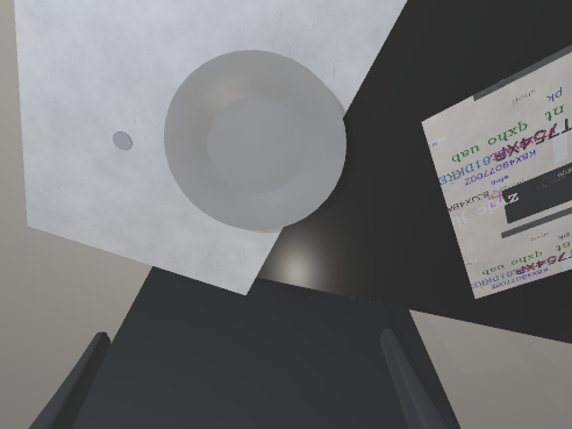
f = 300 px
gripper has to go left to reach the sheet of paper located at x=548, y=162? -> no
In the approach direction, what's the distance between the fingertips and the coin? Give it in cm. Tell me briefly. -> 25.8cm from the fingertips.
How far left or right should I steer the arm to line up with the coin? Give it in cm. Tell me briefly. -> About 15.0cm left, I think.
The gripper must shift which way to line up with pixel x=285, y=130, left or right? Tell me briefly. -> From what I can see, right.
